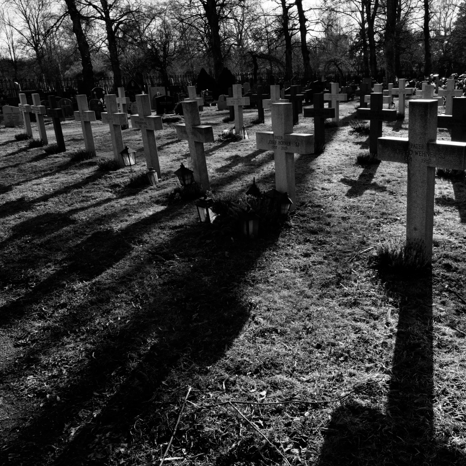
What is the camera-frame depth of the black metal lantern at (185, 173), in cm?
655.1
